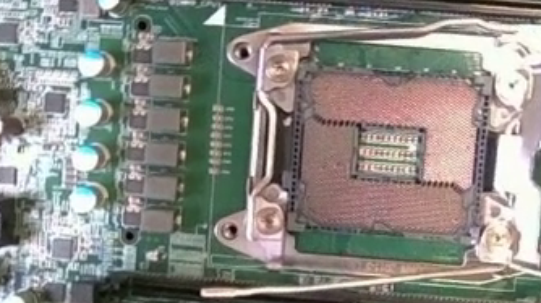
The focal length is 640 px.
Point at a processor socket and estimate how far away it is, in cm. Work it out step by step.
Pixel: (389, 148)
Endpoints: (252, 140), (533, 158)
Size in pixels = sqrt((533 - 252)**2 + (158 - 140)**2) = 282 px
Physical size ~ 8.5 cm
Depth = focal length * physical size / size in pixels = 640 * 8.5 / 282 = 19.3 cm
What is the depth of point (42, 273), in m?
0.20
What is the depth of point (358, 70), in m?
0.19
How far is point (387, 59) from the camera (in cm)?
19.7
